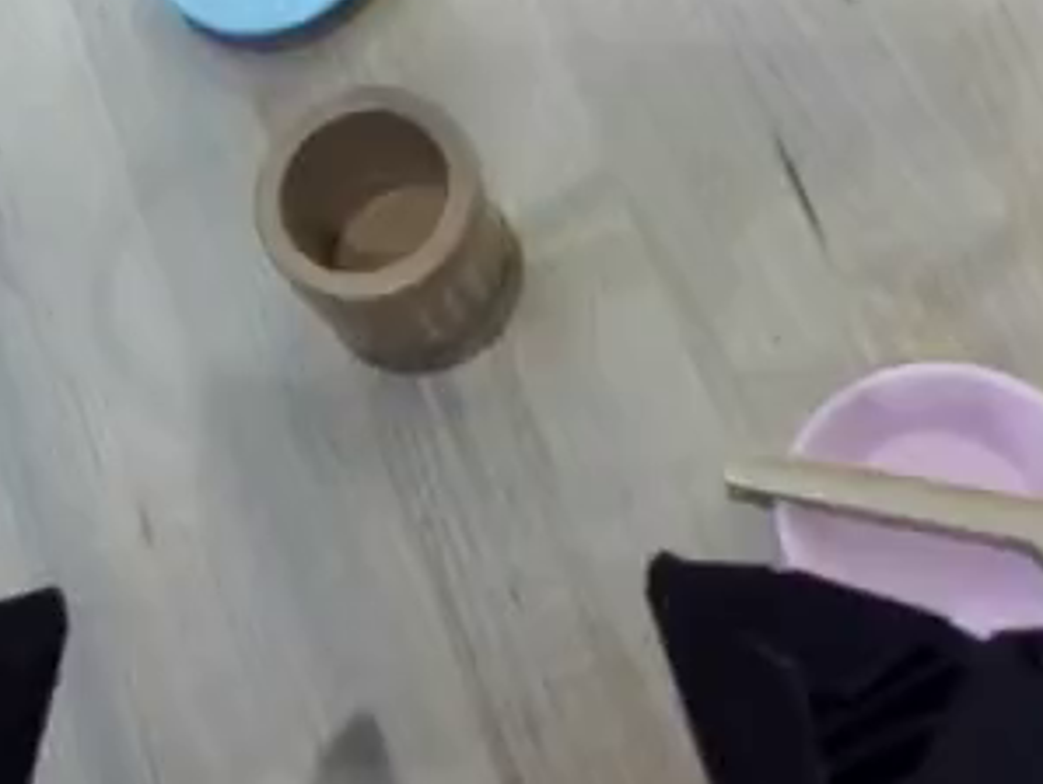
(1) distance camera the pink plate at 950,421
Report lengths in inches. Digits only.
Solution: 12.9
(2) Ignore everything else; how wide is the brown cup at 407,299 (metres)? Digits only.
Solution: 0.052
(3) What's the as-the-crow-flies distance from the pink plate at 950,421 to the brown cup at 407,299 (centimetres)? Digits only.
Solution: 14.3
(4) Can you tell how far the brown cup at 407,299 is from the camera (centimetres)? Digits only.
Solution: 31.8
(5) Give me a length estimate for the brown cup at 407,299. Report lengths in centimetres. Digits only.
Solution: 7.8
